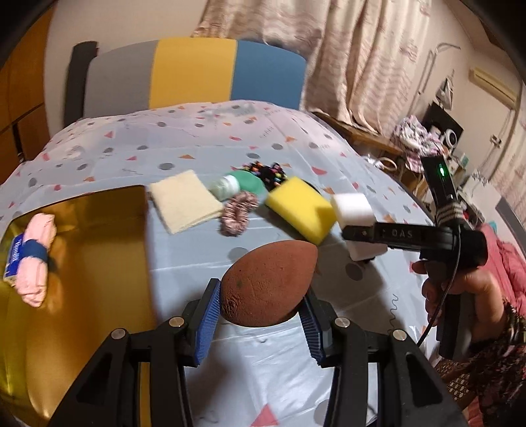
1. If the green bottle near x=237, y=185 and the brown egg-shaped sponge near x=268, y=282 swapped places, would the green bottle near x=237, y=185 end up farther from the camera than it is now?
No
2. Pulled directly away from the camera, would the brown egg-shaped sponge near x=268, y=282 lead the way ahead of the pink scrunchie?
No
